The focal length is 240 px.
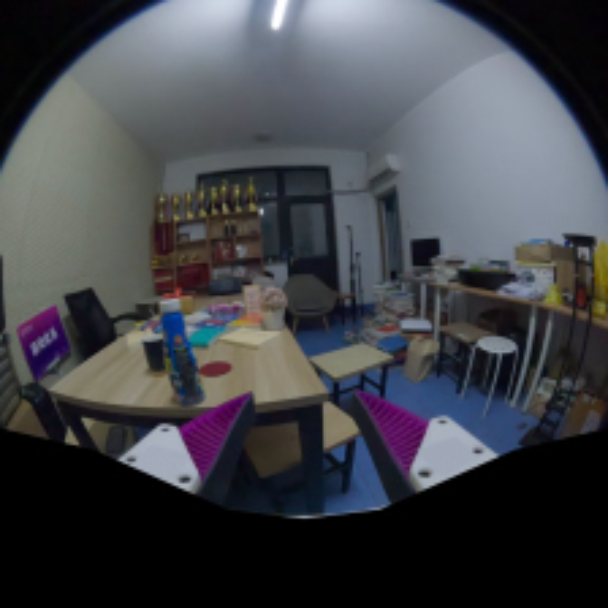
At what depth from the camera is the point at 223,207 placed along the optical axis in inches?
130.90

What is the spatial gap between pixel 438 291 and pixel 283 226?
2.759 m

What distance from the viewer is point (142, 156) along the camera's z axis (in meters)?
2.339

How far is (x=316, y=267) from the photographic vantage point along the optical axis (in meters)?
4.089

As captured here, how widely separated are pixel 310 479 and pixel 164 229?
3.897 meters

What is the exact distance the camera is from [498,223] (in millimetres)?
1412

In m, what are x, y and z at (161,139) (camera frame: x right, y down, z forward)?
(-2.110, -2.387, 2.311)

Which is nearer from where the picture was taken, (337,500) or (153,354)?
(153,354)

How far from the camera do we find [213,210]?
332.5 cm

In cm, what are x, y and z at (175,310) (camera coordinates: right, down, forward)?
(-24.8, 1.5, 40.3)

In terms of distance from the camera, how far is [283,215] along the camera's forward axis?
3843 mm

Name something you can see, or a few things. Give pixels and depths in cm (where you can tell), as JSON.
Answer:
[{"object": "wooden table", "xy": [137, 397], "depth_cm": 40.2}, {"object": "small red disc", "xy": [218, 367], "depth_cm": 59.4}, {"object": "cluttered desk", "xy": [517, 283]}, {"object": "purple sign", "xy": [44, 340]}, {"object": "low wooden seat", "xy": [348, 362], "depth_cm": 125.6}, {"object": "upright bottle", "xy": [175, 337], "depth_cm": 39.2}]

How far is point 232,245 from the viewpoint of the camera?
3.486 metres

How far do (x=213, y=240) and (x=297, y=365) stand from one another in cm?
337.0

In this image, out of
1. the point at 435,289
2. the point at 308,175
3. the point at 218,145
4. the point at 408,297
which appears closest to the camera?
the point at 435,289

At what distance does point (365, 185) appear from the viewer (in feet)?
13.022

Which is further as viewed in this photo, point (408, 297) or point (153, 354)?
point (408, 297)

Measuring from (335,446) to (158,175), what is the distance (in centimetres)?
448.7
